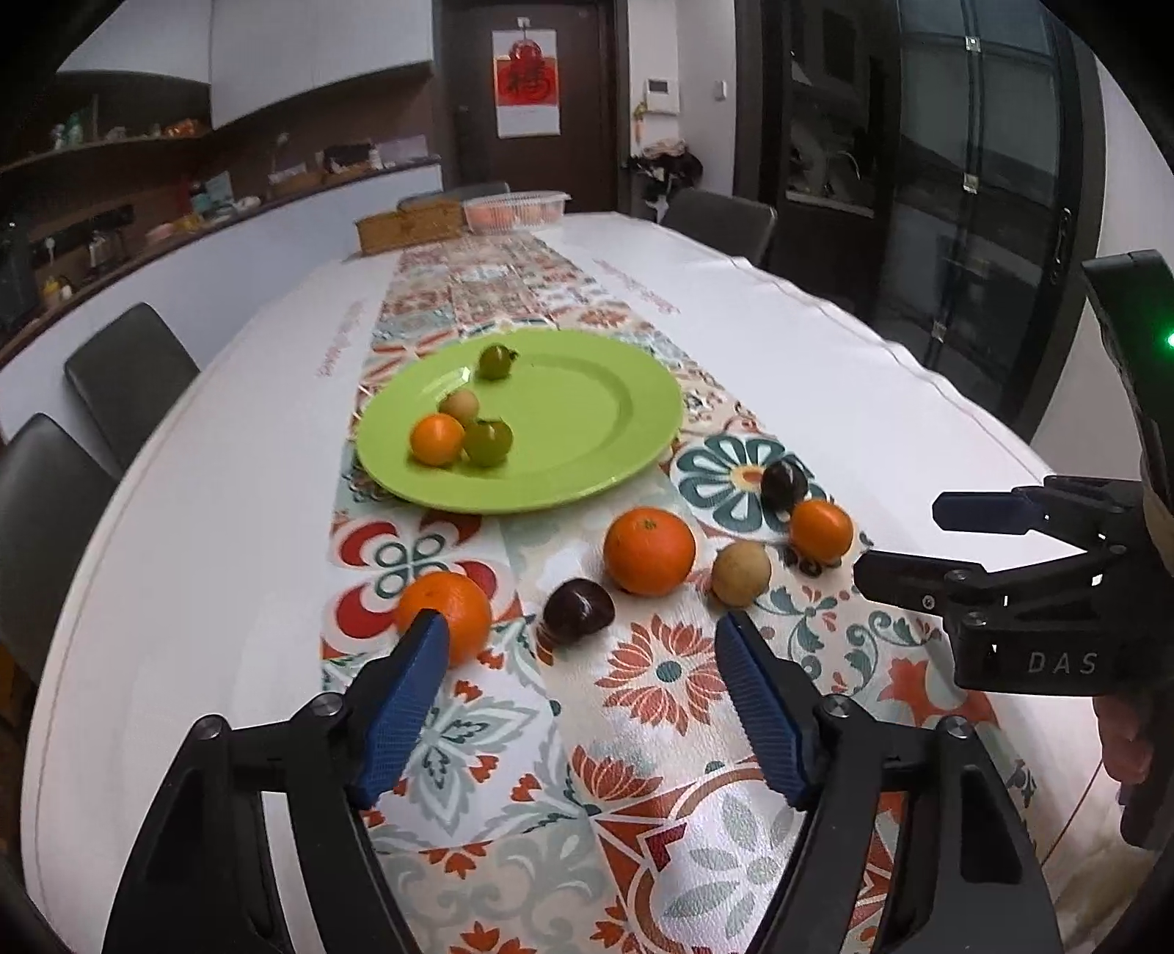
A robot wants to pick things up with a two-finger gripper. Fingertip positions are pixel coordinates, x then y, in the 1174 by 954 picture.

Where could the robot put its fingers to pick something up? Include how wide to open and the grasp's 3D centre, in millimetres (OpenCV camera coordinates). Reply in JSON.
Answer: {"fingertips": [[560, 567], [602, 684]], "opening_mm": 62, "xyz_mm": [-1, 52, 186]}

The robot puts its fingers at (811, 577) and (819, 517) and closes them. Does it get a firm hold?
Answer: Yes

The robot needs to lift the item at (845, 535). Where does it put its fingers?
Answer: [[747, 509], [881, 577]]

